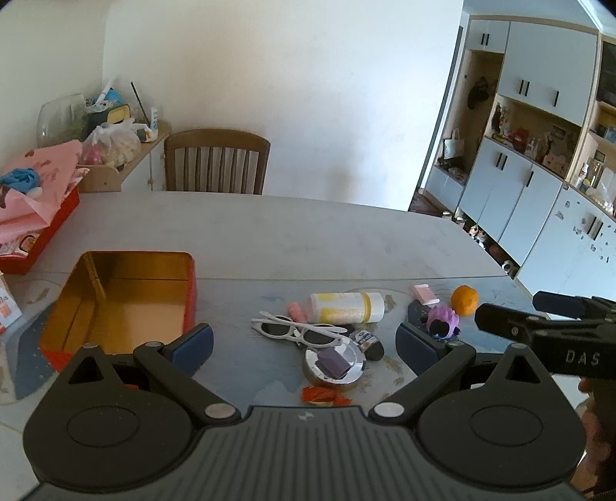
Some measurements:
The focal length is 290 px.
(1) Along the viewing direction, how far away is point (164, 249)? Report lengths in metres. Answer in a sentence.
Solution: The photo places point (164, 249) at a depth of 0.472 m.
(2) Where along the depth axis is point (521, 206), counting from the camera? Report lengths in metres. Answer in a sentence.
Solution: Judging by eye, point (521, 206) is 1.825 m from the camera.
(3) In this image, is point (322, 296) over 0.9 m away from the camera?
Solution: nope
(4) Roughly how far is point (371, 174) from point (521, 206) in the actual scene? Report lengths in metres. Answer in a sentence.
Solution: The straight-line distance between point (371, 174) and point (521, 206) is 1.475 m.
(5) Relative to the camera, is point (129, 247) farther off than point (429, 239)?
Solution: nope
(6) What distance is point (371, 174) from the camera at? Report lengths in metres. Answer in a sentence.
Solution: The camera depth at point (371, 174) is 1.420 m.
(7) For the log: distance between point (164, 249) and point (429, 239)? Report lengths in metres. Answer in a sentence.
Solution: As the crow flies, point (164, 249) to point (429, 239) is 0.599 m.
